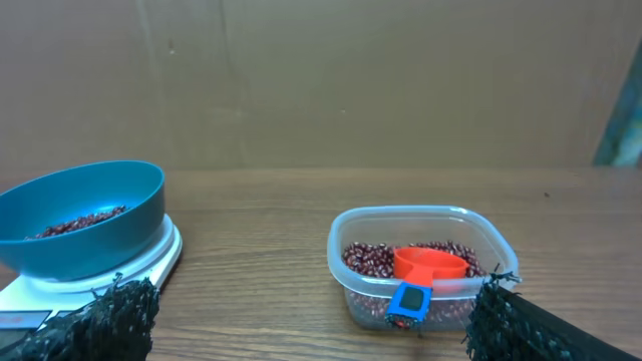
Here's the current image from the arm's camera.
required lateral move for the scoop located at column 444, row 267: right
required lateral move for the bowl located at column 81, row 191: left
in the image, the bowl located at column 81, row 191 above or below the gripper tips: above
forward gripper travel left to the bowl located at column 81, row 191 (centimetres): 28
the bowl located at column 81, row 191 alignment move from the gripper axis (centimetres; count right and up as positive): [-30, -11]
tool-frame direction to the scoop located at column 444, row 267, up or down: down
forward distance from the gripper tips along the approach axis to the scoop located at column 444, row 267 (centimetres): 15
